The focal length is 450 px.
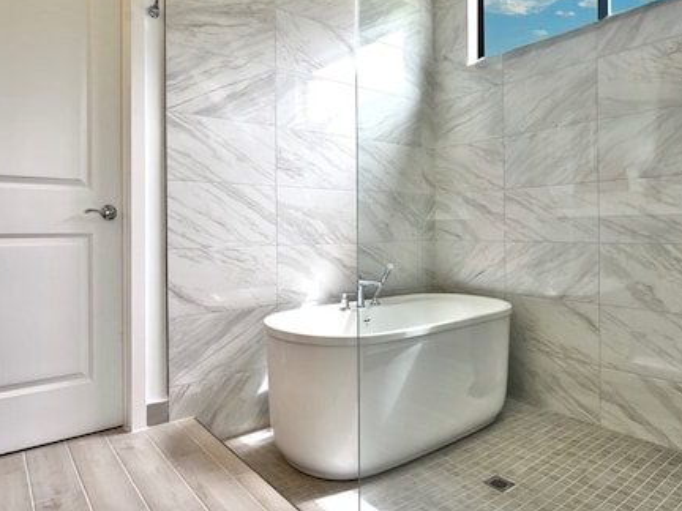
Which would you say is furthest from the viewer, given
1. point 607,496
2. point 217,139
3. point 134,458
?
point 217,139

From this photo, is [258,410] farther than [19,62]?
Yes

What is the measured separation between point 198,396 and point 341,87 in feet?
5.62

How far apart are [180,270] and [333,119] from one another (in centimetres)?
111

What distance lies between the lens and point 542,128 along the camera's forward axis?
1.89m

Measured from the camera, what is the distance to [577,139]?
1808mm

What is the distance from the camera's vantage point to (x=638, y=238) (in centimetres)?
169

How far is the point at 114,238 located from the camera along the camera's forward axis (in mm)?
1935

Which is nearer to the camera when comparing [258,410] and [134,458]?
[134,458]

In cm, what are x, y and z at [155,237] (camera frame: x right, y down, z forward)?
(-79, -8, 196)

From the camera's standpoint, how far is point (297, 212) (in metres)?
2.30

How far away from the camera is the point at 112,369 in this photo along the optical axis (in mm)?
1955

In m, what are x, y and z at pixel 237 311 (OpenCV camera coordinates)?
(-0.48, 0.26, 2.15)

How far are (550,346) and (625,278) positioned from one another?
0.42m

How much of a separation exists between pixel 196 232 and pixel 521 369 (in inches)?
61.1

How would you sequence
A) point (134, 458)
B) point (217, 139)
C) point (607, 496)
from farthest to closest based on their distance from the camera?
point (217, 139) → point (134, 458) → point (607, 496)

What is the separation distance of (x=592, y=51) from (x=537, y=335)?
1.22 metres

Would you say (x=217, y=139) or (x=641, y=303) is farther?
(x=217, y=139)

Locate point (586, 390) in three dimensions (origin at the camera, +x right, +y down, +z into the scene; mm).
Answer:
(1018, 554, 1830)

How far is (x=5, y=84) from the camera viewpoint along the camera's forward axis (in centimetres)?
170

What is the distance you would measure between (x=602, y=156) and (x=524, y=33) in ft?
2.13

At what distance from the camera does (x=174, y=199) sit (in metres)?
1.98

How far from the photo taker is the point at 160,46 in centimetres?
192
